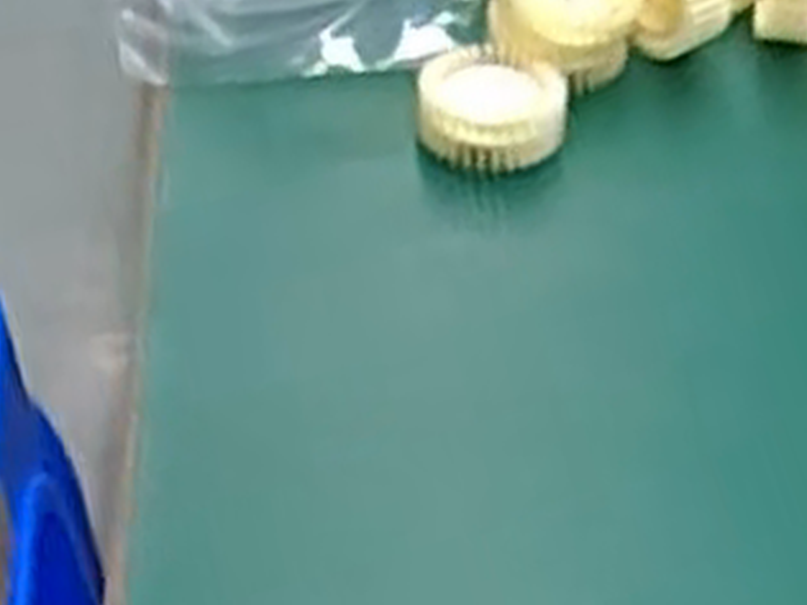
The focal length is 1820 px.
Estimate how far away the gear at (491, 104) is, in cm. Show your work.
Edge pixels: (415, 111), (568, 111)
Real size ≈ 3.4 cm
Size in pixels = 568 − 415 = 153 px
Depth = focal length × real size ÷ size in pixels = 1820 × 3.4 ÷ 153 = 40.4 cm
